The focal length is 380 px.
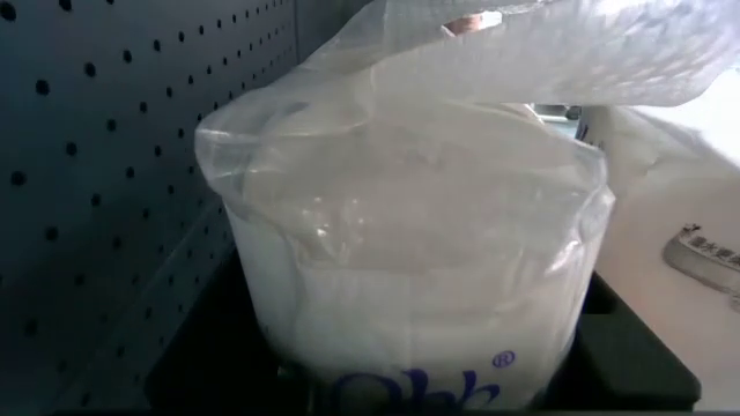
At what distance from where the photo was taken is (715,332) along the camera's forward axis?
125 millimetres

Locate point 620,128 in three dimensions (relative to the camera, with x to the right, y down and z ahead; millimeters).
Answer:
(107, -37, 159)

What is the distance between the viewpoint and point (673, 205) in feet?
0.43

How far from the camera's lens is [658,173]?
13.9 cm

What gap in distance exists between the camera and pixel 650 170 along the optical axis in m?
0.14

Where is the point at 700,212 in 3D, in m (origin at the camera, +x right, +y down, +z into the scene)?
(0.110, -0.001, 0.124)

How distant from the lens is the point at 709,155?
126 millimetres

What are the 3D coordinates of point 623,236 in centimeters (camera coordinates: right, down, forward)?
(10.0, 0.8, 14.6)

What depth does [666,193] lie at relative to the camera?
0.439ft

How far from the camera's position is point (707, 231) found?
0.12 meters

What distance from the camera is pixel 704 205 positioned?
123mm

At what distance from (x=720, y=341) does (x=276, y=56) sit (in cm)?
38.5

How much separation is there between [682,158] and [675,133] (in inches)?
0.48

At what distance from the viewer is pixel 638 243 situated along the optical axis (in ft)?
0.46
